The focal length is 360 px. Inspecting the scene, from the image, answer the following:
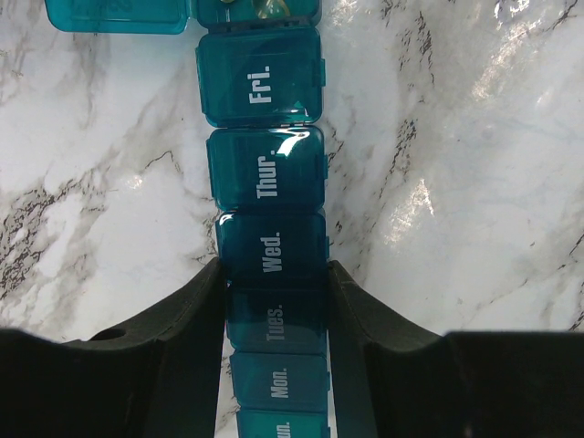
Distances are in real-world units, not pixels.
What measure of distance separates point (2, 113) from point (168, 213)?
0.081 m

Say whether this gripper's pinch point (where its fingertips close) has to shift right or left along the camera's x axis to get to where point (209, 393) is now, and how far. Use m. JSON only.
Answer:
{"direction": "left", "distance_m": 0.020}

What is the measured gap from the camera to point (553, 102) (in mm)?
125

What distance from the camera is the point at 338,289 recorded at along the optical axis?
0.110m

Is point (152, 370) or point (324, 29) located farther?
point (324, 29)

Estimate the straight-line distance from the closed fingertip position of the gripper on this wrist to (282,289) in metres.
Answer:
0.019

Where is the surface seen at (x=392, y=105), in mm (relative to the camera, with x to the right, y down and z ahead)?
(36, -44, 131)

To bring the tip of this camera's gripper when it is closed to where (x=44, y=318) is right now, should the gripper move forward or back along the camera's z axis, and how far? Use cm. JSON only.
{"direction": "forward", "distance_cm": 2.9}

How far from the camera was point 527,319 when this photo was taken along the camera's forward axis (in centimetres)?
15.0

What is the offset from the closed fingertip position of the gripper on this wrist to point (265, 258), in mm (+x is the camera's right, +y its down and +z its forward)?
(-4, -6, -21)

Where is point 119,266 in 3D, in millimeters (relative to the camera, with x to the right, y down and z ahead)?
(-81, 20, 164)

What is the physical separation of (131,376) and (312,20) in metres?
0.107

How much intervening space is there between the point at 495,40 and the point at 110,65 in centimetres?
14.2

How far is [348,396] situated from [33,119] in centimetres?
16.2

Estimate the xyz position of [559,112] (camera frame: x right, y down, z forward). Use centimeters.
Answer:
(9.5, -3.9, 12.6)

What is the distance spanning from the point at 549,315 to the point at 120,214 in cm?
18.9

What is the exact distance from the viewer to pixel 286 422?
149 millimetres

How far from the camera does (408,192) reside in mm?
140

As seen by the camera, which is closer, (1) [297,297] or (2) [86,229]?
(1) [297,297]

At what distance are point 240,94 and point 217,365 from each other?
0.295 ft

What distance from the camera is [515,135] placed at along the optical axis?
5.11 inches

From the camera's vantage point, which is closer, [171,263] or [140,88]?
[140,88]

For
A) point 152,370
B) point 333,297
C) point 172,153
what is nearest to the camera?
point 152,370

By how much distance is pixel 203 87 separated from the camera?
0.373ft

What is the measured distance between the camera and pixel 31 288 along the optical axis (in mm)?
173

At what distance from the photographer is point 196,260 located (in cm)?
15.9

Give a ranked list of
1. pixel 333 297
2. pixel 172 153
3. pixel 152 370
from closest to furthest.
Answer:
pixel 152 370
pixel 333 297
pixel 172 153
